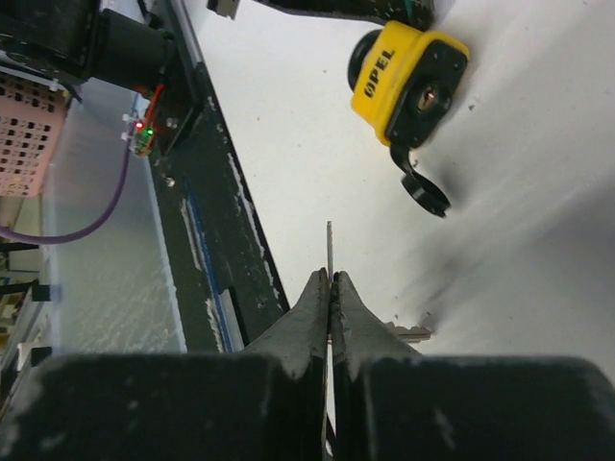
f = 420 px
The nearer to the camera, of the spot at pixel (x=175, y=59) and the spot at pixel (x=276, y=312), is the spot at pixel (x=276, y=312).
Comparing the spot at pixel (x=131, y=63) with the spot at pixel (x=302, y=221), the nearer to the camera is the spot at pixel (x=302, y=221).
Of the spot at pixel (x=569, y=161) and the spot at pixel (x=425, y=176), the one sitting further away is the spot at pixel (x=425, y=176).
